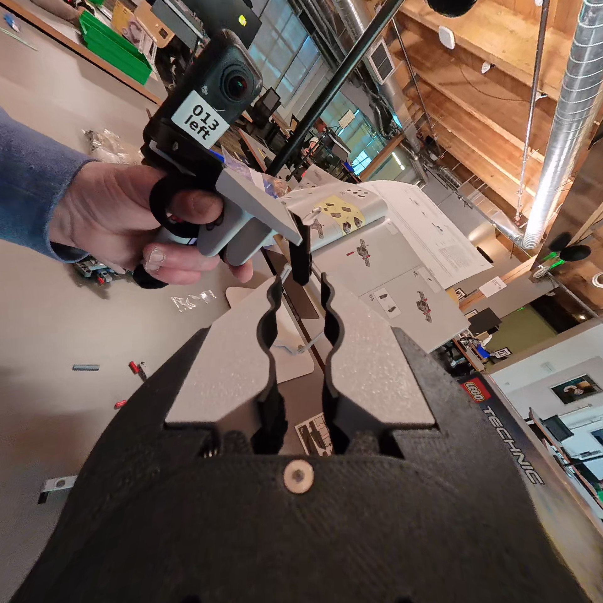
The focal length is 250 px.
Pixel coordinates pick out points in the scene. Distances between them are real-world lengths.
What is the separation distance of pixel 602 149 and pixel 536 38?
205.8 cm

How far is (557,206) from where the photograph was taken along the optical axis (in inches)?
149.78

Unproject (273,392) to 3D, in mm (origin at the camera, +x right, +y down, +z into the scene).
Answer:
(-8, 28, 77)

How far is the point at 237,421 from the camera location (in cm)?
6.5

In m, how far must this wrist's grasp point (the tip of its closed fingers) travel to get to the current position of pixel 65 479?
0.271

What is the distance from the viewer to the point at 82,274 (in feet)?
1.146

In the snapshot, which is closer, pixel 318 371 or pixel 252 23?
pixel 318 371

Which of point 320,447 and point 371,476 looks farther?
point 320,447

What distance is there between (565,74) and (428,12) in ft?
9.144

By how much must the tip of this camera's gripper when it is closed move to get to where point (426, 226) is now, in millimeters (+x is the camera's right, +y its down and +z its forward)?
(264, -144, 385)

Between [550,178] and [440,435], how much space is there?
13.809 ft

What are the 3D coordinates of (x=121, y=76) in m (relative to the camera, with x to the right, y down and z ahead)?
(-0.981, -1.229, 1.380)

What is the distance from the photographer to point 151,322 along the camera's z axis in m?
0.376

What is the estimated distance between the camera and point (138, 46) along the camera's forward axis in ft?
5.924

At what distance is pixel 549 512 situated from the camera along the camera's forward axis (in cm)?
37.9

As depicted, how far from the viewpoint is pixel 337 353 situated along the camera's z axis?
8.3 centimetres

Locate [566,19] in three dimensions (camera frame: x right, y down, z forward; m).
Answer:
(2.498, -2.660, 2.382)

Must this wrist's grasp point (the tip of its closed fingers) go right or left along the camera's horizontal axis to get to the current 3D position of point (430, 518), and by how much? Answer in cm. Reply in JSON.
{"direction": "right", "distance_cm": 2.2}

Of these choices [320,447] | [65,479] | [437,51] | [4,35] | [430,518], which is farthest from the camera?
[437,51]

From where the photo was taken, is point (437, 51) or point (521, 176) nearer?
point (521, 176)

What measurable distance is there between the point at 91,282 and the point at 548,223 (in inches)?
242.22

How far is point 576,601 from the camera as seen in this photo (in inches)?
1.53

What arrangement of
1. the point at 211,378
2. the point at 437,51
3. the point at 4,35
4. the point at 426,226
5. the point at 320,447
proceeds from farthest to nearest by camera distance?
the point at 437,51
the point at 4,35
the point at 426,226
the point at 320,447
the point at 211,378

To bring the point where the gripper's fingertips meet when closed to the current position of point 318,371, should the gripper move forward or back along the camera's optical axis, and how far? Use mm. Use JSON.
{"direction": "forward", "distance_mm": 430}

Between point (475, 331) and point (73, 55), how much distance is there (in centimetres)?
495.3

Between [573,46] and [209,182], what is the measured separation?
269.1 centimetres

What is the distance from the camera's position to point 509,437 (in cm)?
42.6
